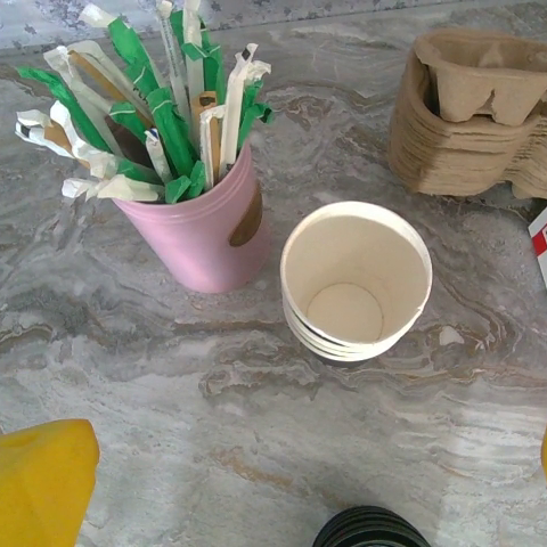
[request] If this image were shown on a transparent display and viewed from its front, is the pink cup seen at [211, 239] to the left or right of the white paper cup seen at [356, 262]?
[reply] left
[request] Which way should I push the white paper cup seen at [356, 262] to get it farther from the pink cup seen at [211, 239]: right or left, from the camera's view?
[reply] right
